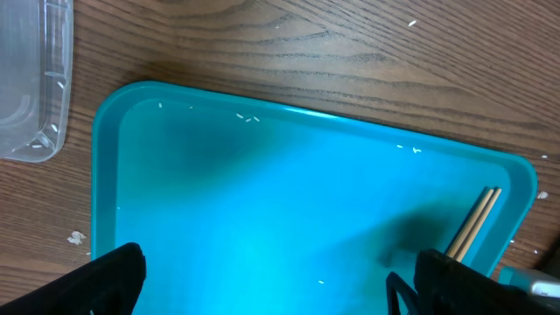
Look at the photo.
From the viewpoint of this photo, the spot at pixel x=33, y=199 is 24.7 cm away.
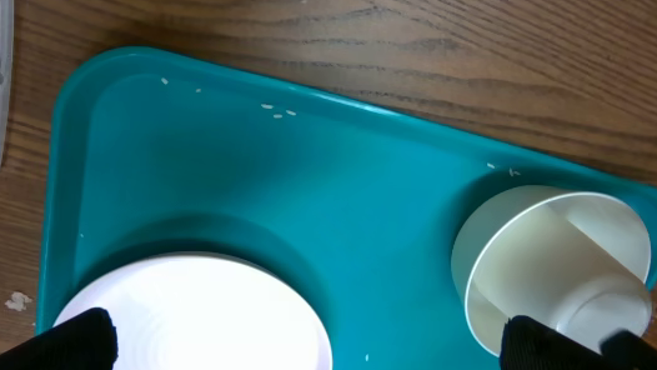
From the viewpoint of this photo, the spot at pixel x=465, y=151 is 26.0 cm away.
